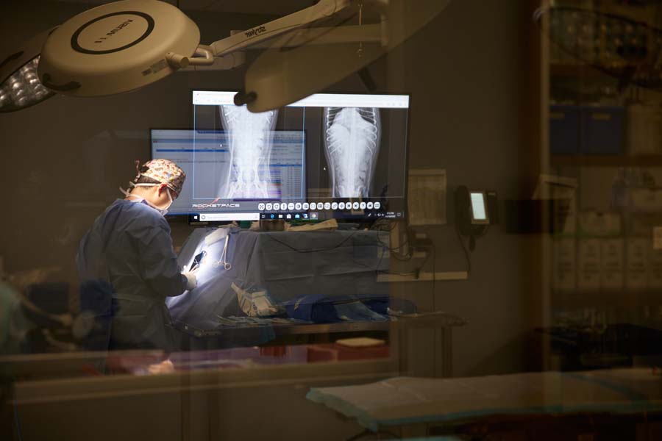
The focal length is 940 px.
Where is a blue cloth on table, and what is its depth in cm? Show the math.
Location: (281, 272)
Endpoints: (166, 300), (387, 259)
Size in pixels = √((387 − 166)² + (300 − 259)²) = 225 px
Physical size ≈ 86.0 cm
Depth = focal length × physical size / size in pixels = 940 × 86.0 / 225 = 359.3 cm
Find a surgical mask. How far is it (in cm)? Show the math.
Location: (145, 201)
Endpoints: (120, 187), (170, 205)
Size in pixels = √((170 − 120)² + (205 − 187)²) = 53 px
Physical size ≈ 19.4 cm
Depth = focal length × physical size / size in pixels = 940 × 19.4 / 53 = 344.1 cm
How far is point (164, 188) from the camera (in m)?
3.460
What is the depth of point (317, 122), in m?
3.293
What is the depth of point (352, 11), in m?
2.555
